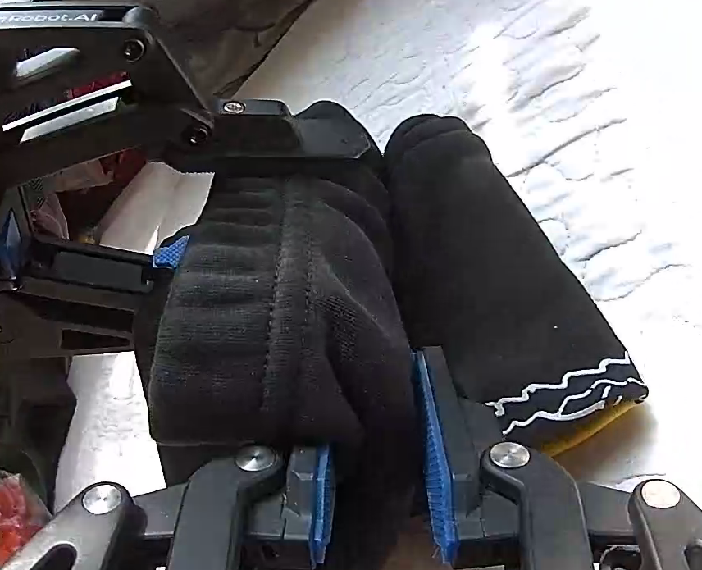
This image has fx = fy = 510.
Prompt: Which is nearer to the camera, would you say: pixel (19, 298) or pixel (199, 9)?
Response: pixel (19, 298)

Prompt: i need the depth for pixel (561, 250)
I need it in inches. Digits only.
Response: 5.6

Prompt: How far off is pixel (542, 412) from pixel (76, 385)? I need it in inches. Digits only.
Response: 26.5

Prompt: Is it the case that pixel (382, 432) is closer to the camera than pixel (76, 385)? Return a boolean.
Response: True

Prompt: Need depth of pixel (133, 455) from the camera. I need it in inches. Digits only.
Response: 14.0

